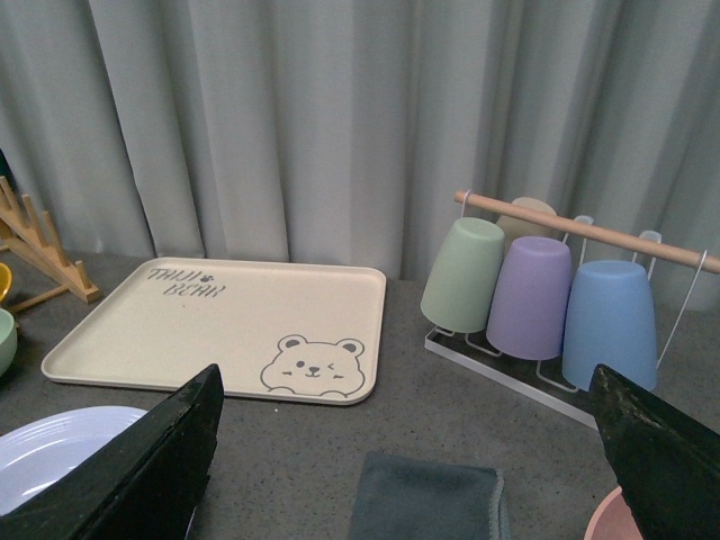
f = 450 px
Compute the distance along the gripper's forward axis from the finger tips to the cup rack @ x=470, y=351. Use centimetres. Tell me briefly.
33.6 centimeters ahead.
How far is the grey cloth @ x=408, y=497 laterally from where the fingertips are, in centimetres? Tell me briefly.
It's 3.1 centimeters to the right.
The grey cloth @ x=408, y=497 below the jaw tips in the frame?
Yes.
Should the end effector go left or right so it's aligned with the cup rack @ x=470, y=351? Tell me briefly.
The answer is right.
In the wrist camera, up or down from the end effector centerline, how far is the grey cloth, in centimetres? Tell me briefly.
Shift 26.8 centimeters down to line up.
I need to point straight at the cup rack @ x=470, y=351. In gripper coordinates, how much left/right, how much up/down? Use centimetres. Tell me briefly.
Shift 12.0 centimeters to the right and 27.2 centimeters down.
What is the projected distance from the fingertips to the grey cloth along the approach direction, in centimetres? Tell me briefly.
About 14.8 centimeters, forward only.
